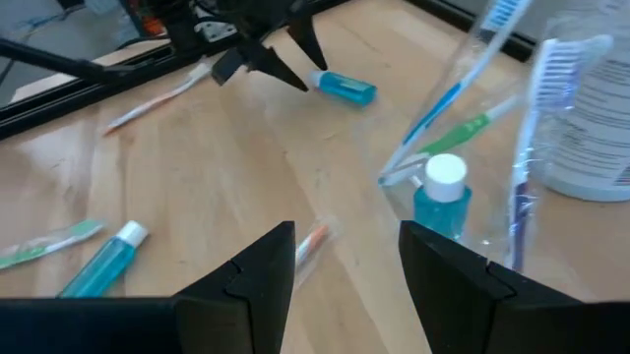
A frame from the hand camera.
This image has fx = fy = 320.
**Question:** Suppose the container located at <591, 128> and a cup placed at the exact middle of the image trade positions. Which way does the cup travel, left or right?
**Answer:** right

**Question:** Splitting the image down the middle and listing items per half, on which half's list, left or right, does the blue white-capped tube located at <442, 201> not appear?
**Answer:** left

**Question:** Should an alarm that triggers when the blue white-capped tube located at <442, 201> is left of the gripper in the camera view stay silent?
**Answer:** yes

